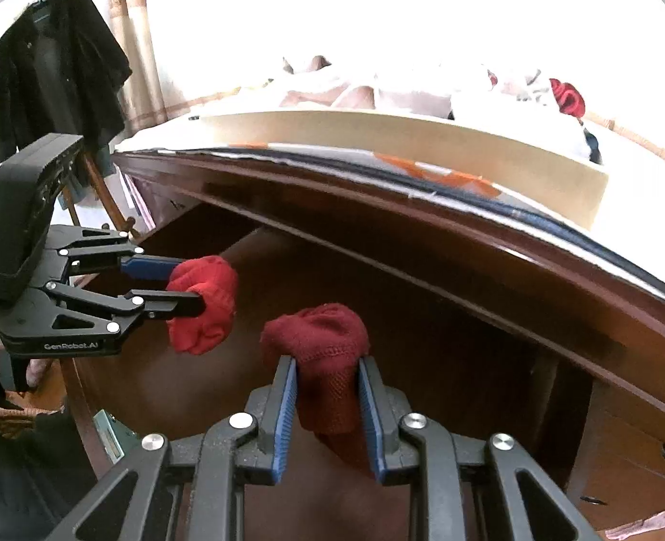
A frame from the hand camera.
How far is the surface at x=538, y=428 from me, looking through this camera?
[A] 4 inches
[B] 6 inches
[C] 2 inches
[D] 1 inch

B

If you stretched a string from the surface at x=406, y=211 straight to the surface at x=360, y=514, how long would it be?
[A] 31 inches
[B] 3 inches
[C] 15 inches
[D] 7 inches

D

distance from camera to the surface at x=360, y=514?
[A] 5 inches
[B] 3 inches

A

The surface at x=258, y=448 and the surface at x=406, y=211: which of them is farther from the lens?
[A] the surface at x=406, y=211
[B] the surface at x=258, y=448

A

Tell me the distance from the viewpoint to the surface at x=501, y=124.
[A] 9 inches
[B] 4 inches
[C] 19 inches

B

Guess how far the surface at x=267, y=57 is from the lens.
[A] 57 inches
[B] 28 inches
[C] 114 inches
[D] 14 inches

B

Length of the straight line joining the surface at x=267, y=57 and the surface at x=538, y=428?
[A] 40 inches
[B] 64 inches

A

